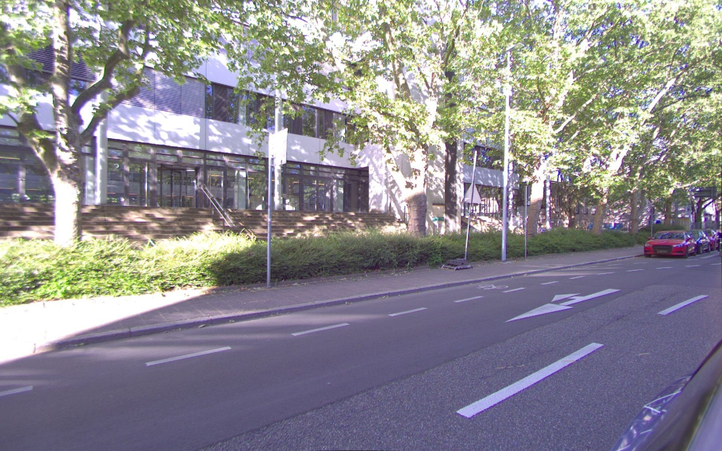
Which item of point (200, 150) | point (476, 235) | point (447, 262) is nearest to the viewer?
point (447, 262)

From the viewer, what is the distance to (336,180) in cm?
2763

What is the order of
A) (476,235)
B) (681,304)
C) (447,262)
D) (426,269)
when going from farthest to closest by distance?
(476,235)
(447,262)
(426,269)
(681,304)

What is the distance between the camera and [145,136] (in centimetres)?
1867

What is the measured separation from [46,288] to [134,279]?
4.33 ft

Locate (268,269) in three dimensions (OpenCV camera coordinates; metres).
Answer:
(-2.06, 1.10, 8.80)

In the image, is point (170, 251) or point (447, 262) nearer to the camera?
point (170, 251)

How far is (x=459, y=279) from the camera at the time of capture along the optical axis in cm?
1050

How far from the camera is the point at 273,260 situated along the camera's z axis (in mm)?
9363

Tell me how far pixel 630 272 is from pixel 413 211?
7426 millimetres

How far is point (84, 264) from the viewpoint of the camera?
6.80 metres

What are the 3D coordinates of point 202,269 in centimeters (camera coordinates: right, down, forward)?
(-332, 100, 805)

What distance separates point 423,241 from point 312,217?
809 cm

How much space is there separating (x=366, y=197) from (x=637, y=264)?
1896cm

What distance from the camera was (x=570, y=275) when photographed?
464 inches

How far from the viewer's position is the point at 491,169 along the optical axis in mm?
38200

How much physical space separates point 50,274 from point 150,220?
8.10m

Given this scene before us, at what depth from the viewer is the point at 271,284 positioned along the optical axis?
882 centimetres

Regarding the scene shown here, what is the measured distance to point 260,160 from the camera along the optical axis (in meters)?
27.8

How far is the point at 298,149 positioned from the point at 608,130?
2029 centimetres

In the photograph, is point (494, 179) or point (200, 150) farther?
point (494, 179)

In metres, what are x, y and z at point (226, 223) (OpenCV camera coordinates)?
(-5.49, 0.10, 15.86)

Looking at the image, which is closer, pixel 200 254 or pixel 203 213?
pixel 200 254
